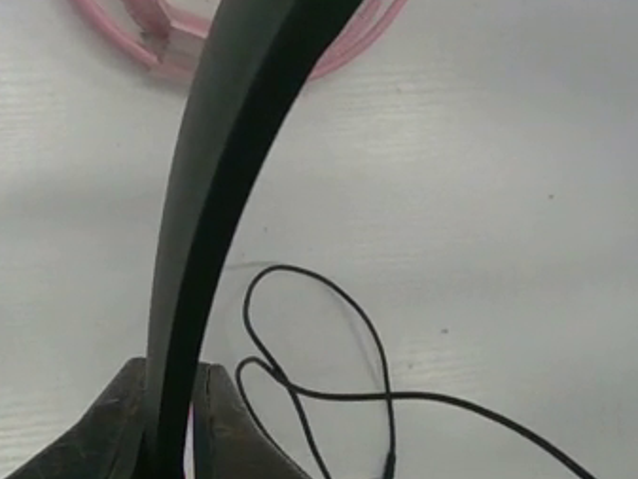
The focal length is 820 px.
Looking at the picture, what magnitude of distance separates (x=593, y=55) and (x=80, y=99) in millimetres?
296

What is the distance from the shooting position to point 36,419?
1.170ft

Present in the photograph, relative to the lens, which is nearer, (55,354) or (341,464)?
(55,354)

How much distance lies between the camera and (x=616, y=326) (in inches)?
20.06

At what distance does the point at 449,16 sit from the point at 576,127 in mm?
103

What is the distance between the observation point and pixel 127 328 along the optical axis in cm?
37.5

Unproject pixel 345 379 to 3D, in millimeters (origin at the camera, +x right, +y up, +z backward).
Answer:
(12, -73, -428)

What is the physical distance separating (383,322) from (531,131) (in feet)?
0.454

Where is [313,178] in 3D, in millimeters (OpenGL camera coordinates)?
(-4, 30, -417)

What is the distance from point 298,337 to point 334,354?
23mm

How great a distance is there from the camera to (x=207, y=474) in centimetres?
9.0

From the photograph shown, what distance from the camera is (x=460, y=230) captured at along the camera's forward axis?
0.458 metres

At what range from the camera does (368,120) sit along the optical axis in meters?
0.431

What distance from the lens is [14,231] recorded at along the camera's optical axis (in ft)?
1.152

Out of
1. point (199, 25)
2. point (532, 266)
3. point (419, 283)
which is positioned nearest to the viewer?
point (199, 25)

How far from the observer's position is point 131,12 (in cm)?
36.9

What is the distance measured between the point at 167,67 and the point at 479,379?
0.244 m

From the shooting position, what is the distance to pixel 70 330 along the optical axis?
363mm

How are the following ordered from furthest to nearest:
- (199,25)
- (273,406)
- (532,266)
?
(532,266) → (273,406) → (199,25)

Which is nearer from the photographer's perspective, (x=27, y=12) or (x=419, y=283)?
(x=27, y=12)

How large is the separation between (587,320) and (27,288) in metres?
0.322

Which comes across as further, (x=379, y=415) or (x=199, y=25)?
(x=379, y=415)

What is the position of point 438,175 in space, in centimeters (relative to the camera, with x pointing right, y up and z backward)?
(6.1, 3.4, -45.1)
